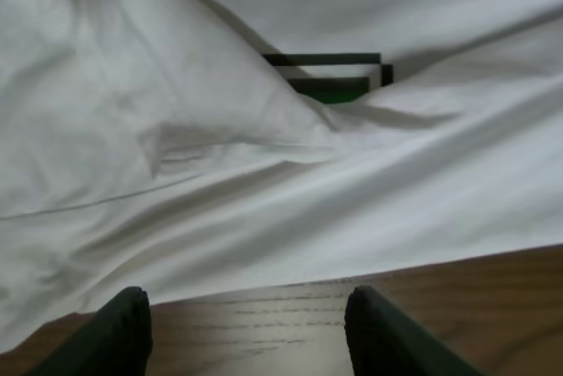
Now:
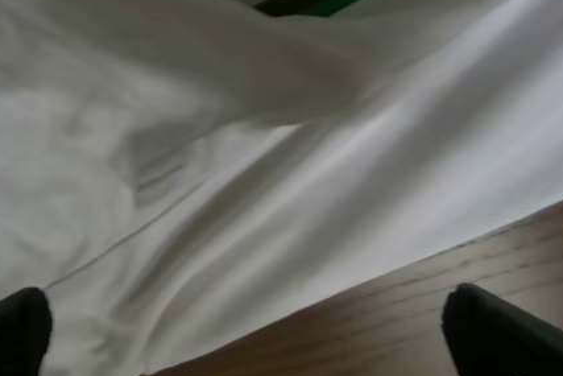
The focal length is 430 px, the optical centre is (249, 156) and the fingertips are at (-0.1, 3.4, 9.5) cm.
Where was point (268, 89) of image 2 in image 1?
[277, 130]
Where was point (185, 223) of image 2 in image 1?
[173, 200]
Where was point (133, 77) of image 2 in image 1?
[187, 88]
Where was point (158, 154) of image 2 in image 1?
[184, 144]
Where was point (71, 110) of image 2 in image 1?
[129, 91]
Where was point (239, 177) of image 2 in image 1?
[230, 180]
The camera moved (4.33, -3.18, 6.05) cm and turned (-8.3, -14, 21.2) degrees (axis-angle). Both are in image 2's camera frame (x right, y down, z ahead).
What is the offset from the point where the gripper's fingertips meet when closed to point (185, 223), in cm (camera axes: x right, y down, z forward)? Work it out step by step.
In image 1: (173, 200)
Lens distortion: small
With the camera's turn undone = (173, 200) rotated by (8.3, 14, -21.2) degrees = (286, 143)
Disparity in x = 286 - 185 = 101 px
Pixels from centre = 286 - 249 = 37 px
Depth = (focal length * move right - pixels from centre * move ahead) / disparity = (430 * 4.33 - 37 * 6.05) / 101 = (1861.9 - 223.85) / 101 = 1638.05 / 101 = 16.2 cm
Right of the camera = (x - centre x) * depth / focal length = (185 - 249) * 16.2 / 430 = -2.4 cm
Down from the camera = (y - centre y) * depth / focal length = (223 - 156) * 16.2 / 430 = 2.5 cm
From the fingertips = (right, down, depth) - fingertips = (-2.4, 2.5, 16.2) - (-0.1, 3.4, 9.5) = (-2.3, -0.9, 6.7) cm
Would the fingertips close on that exact spot? no
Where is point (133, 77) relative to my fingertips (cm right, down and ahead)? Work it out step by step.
In image 1: (187, 88)
Lens distortion: small
With the camera's turn undone = (187, 88) rotated by (8.3, 14, -21.2) degrees = (258, 33)
Disparity in x = 258 - 133 = 125 px
Pixels from centre = 258 - 249 = 9 px
Depth = (focal length * move right - pixels from centre * move ahead) / disparity = (430 * 4.33 - 9 * 6.05) / 125 = (1861.9 - 54.45) / 125 = 1807.45 / 125 = 14.5 cm
Right of the camera = (x - centre x) * depth / focal length = (133 - 249) * 14.5 / 430 = -3.9 cm
Down from the camera = (y - centre y) * depth / focal length = (77 - 156) * 14.5 / 430 = -2.7 cm
From the fingertips = (right, down, depth) - fingertips = (-3.9, -2.7, 14.5) - (-0.1, 3.4, 9.5) = (-3.8, -6.1, 5.0) cm
Would the fingertips close on that exact spot? no
